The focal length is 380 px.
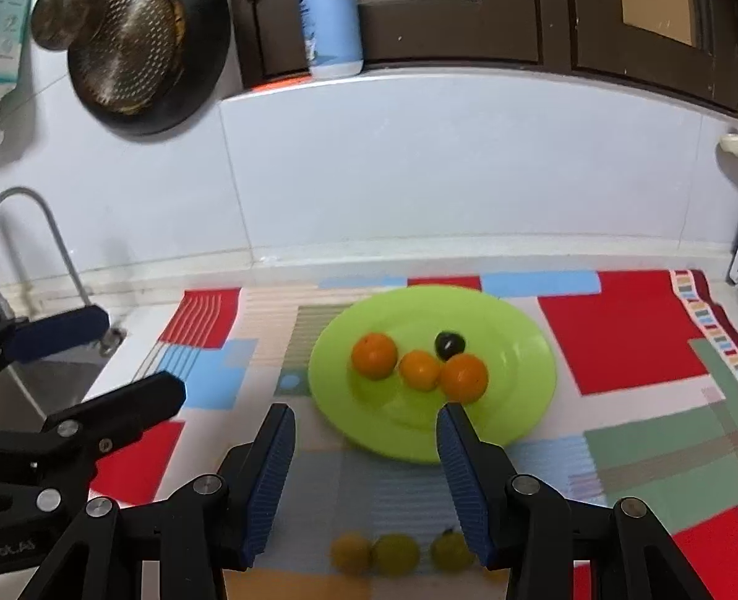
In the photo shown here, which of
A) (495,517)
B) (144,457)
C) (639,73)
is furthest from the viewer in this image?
(639,73)

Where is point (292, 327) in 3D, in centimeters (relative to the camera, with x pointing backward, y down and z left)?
(-41.4, 3.0, 8.4)

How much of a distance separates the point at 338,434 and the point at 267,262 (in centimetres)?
24.8

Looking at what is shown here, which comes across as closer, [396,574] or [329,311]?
[396,574]

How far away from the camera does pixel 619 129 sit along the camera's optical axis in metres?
0.335

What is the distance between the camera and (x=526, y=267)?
16.82 inches

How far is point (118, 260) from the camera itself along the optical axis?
47.1 cm

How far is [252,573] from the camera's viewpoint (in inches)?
7.65

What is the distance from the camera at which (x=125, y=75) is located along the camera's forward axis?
288 mm

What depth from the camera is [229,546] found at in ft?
0.203

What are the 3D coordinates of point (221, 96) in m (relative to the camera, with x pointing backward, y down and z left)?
(-0.353, -0.223, 0.161)

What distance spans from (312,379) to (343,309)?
0.126m

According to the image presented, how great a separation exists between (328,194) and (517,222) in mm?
219

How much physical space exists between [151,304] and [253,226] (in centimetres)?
20.6

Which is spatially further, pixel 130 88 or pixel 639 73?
pixel 639 73

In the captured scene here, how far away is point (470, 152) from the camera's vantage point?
0.374 meters

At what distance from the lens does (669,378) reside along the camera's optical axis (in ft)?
0.941

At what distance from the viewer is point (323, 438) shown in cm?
28.9

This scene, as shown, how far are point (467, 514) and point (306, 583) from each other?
6.99 inches

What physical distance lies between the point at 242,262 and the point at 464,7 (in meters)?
0.417

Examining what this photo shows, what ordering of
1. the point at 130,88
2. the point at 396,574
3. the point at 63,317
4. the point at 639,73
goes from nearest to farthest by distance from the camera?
1. the point at 63,317
2. the point at 396,574
3. the point at 130,88
4. the point at 639,73

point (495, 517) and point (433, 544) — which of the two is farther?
point (433, 544)

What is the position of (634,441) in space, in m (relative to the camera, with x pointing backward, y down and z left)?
(-0.241, 0.114, -0.218)
